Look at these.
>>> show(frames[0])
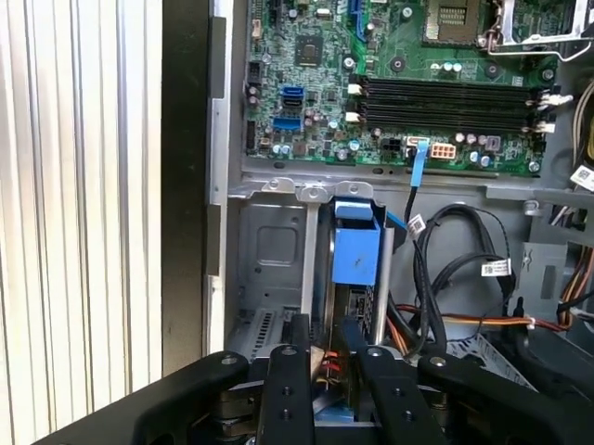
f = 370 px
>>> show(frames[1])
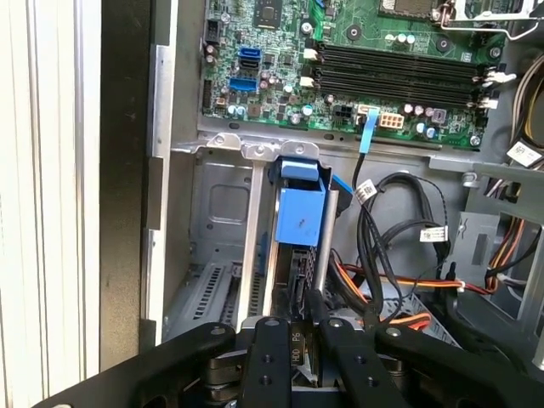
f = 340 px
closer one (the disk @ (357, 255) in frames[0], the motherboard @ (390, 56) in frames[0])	The disk
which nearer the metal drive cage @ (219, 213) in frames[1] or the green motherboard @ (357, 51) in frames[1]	The green motherboard
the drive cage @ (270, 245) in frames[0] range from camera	33.4 cm
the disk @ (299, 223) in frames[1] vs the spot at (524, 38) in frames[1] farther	The spot at (524, 38) in frames[1]
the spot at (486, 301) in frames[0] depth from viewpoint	33.4 cm
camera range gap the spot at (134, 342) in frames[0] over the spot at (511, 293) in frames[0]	8.3 cm
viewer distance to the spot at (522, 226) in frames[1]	29.0 cm
